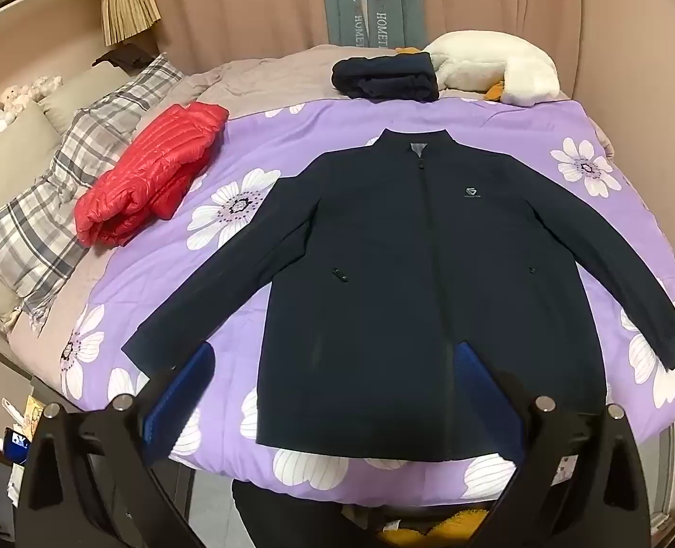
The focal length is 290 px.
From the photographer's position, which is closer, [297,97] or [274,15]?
[297,97]

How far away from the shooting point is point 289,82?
94.0 cm

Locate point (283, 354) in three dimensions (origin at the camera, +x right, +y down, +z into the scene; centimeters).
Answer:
(-7.3, 11.0, 38.3)

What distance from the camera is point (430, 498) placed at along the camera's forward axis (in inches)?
10.36

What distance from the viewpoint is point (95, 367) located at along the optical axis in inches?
15.70

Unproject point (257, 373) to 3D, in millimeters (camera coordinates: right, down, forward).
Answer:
(-106, 134, 368)

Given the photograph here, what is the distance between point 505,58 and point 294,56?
3.007 ft

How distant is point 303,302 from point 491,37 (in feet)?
3.227

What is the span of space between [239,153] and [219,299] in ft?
1.665

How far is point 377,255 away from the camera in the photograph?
47.4cm

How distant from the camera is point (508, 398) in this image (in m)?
0.073

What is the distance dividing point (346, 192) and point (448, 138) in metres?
0.323

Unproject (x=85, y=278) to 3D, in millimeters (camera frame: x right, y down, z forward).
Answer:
(-652, 23, 554)

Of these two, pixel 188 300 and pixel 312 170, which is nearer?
pixel 188 300

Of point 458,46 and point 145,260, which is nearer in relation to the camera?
point 145,260

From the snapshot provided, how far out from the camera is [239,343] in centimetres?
41.3

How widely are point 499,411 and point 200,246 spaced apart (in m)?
0.592

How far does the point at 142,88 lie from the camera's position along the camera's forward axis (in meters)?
0.827

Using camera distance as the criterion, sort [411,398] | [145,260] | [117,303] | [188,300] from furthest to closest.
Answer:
[145,260]
[117,303]
[188,300]
[411,398]

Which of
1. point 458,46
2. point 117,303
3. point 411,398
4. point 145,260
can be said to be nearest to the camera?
point 411,398

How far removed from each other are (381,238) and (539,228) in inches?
12.08

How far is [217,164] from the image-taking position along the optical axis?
75.2cm

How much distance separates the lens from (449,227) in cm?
49.1
